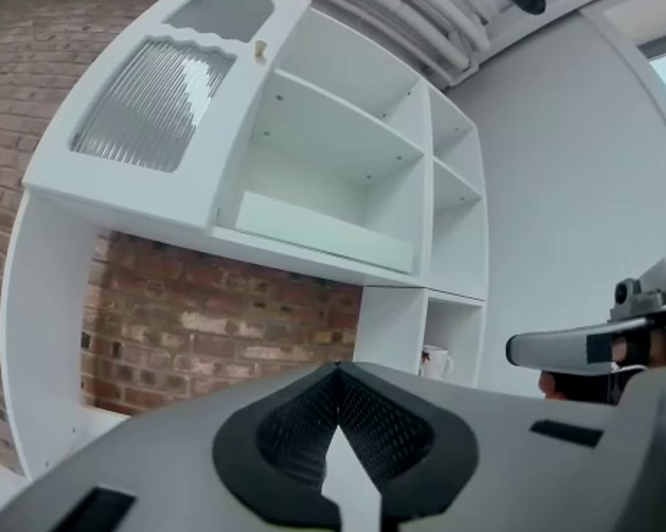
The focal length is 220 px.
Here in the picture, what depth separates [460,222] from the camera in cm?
66.1

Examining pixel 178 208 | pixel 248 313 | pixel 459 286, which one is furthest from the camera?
pixel 248 313

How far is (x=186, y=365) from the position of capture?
48.5 cm

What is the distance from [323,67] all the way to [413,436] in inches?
32.72

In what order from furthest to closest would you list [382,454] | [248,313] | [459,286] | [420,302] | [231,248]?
[248,313] → [459,286] → [420,302] → [231,248] → [382,454]

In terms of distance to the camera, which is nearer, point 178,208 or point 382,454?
point 382,454

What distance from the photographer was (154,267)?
1.519ft

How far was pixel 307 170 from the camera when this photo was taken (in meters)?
0.595

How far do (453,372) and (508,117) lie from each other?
1.255 m

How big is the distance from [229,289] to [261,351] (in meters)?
0.195

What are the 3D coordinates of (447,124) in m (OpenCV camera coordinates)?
(0.425, -0.523, 0.663)

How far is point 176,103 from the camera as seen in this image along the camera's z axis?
0.232 meters

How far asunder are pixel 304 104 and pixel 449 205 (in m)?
0.570

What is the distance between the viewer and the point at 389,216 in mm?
557

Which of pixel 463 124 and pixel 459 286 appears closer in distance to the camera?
pixel 459 286

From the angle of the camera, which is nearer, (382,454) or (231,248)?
(382,454)

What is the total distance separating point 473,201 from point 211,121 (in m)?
0.737

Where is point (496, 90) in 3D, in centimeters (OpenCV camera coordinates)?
(95.0, -101.7, 86.2)

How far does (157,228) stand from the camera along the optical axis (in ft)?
0.937

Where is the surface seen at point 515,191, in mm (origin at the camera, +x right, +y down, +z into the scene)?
(826, -335, 781)

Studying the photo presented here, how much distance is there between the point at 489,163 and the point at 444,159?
0.391 metres

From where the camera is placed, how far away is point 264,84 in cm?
32.0

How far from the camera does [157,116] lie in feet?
0.727
